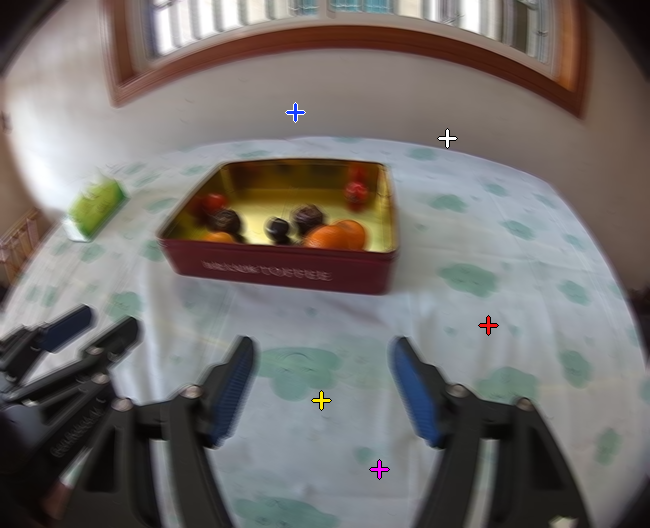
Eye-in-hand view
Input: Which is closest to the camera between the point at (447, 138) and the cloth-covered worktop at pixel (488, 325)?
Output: The cloth-covered worktop at pixel (488, 325).
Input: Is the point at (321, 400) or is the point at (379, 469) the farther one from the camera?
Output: The point at (321, 400).
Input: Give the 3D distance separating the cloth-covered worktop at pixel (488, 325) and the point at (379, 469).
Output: 15.8 cm.
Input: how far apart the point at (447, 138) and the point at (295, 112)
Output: 41.0 cm.
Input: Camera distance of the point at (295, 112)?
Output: 57.9 cm.
